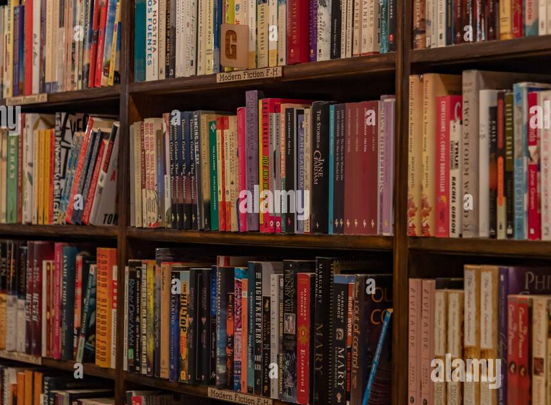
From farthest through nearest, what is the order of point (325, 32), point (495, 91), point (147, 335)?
point (147, 335) → point (325, 32) → point (495, 91)

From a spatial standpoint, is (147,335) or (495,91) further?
(147,335)

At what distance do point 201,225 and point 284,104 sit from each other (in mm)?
390

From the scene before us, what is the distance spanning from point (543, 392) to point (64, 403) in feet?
5.00

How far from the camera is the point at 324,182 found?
2.15 meters

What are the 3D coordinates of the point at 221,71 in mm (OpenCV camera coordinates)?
(-125, -306, 2391)

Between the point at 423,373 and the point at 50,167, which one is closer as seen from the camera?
the point at 423,373

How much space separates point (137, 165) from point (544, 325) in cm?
127

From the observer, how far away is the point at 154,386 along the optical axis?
255cm

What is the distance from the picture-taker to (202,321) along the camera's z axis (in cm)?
242

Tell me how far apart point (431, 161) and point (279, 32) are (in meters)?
0.54

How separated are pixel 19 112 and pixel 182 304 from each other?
98 cm

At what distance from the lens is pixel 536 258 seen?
2104 millimetres

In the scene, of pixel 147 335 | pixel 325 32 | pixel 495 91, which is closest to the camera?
pixel 495 91

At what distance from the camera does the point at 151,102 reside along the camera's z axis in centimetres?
271

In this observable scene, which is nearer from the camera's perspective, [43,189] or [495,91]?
[495,91]

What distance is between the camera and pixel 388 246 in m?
2.01

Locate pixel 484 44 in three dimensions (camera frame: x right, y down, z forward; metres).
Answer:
(0.38, -0.29, 1.85)

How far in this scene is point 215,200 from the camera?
241 centimetres

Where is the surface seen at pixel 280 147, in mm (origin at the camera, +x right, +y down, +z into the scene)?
(11, -122, 2241)

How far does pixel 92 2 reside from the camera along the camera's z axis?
2.81 meters

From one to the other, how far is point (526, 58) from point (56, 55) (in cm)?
151

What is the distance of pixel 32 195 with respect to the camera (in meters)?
2.98
